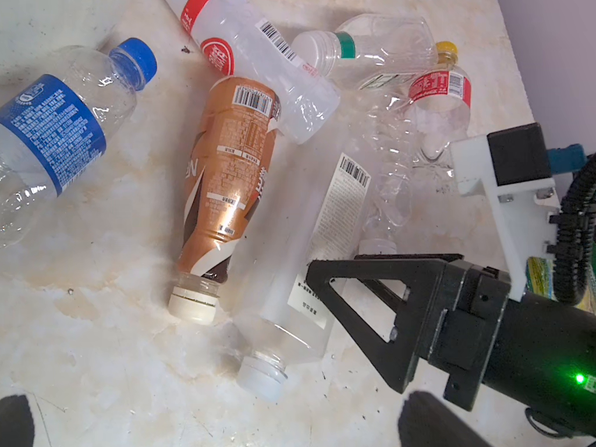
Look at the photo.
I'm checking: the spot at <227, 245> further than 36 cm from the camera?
Nope
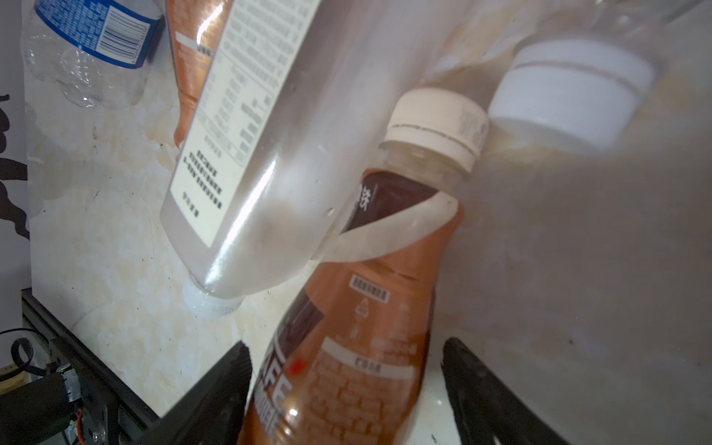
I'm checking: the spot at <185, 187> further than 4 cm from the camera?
Yep
